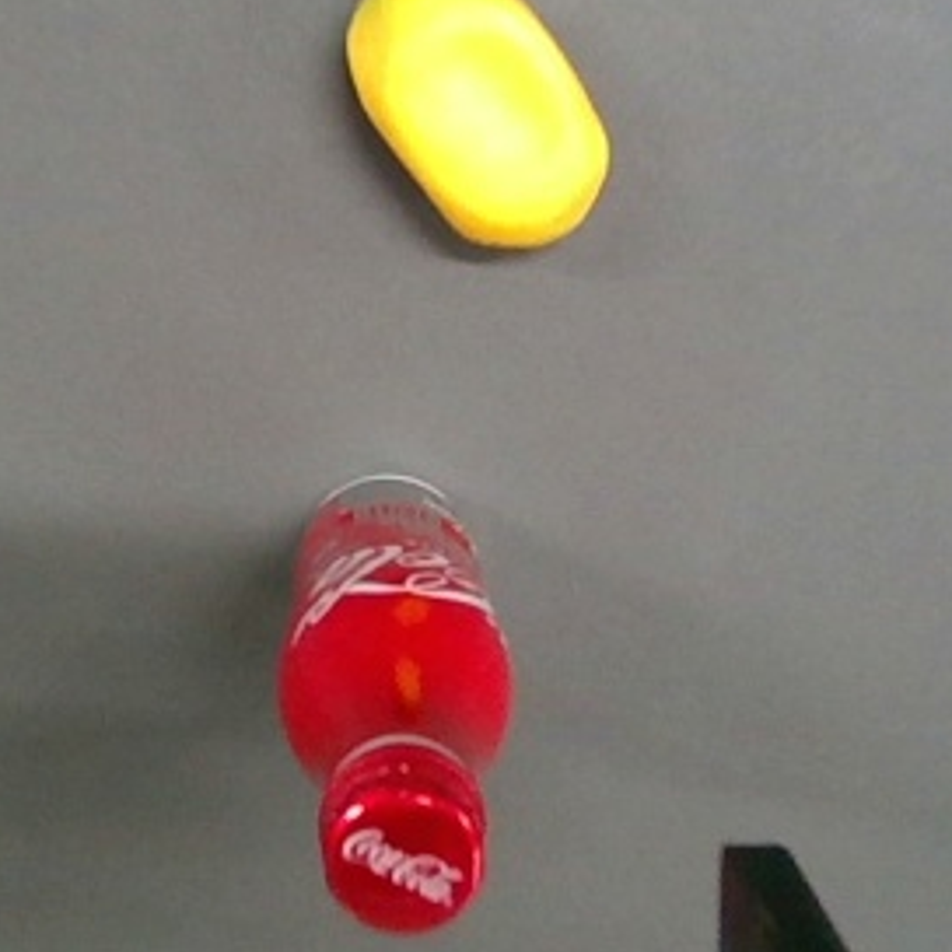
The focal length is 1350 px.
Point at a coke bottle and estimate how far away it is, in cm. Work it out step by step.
Pixel: (393, 652)
Opposite edges: (281, 703), (509, 703)
Size in pixels = 509 - 281 = 228 px
True size ≈ 4.7 cm
Depth = focal length * true size / size in pixels = 1350 * 4.7 / 228 = 27.8 cm
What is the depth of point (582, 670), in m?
0.41
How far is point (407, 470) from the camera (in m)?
0.40
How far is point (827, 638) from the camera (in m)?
0.41
